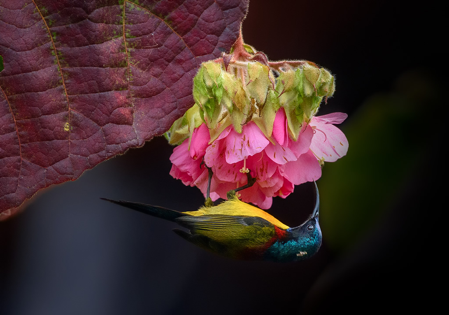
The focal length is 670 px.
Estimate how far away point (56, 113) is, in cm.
26.8
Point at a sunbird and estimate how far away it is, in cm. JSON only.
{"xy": [241, 228], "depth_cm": 35.7}
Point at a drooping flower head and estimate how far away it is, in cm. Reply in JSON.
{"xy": [256, 128], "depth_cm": 27.8}
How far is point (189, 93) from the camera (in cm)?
27.5
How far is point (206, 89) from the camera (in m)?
0.270
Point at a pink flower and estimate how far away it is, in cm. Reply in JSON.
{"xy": [259, 158], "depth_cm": 28.8}
